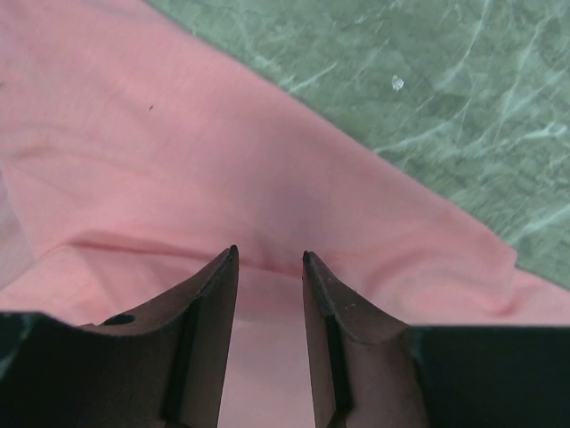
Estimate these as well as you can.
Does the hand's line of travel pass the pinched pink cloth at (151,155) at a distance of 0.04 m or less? No.
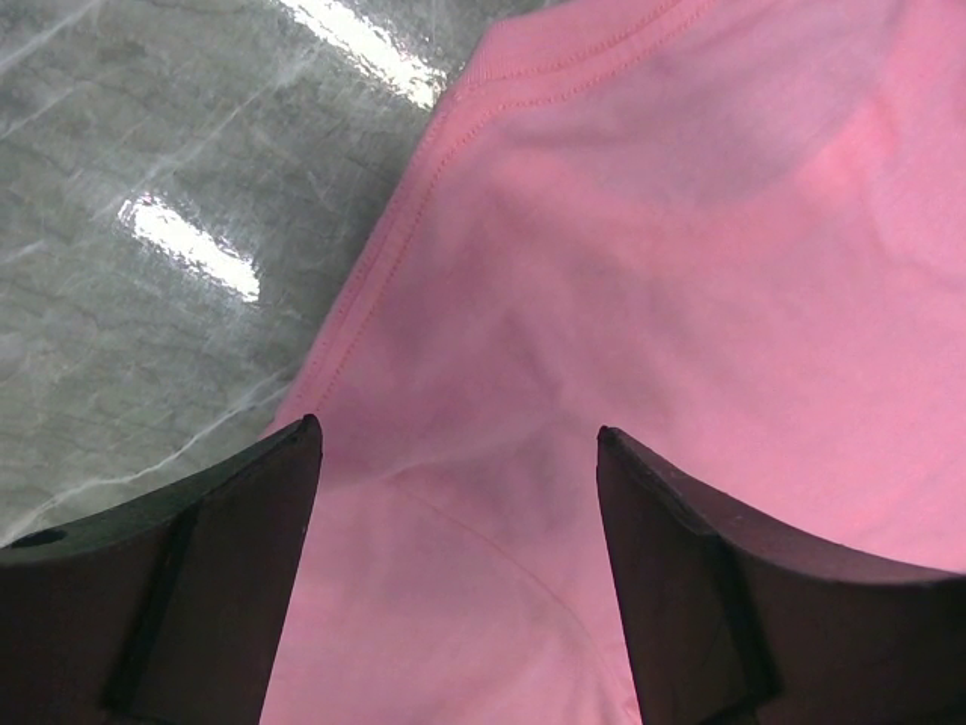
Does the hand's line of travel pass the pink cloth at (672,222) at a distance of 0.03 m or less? No.
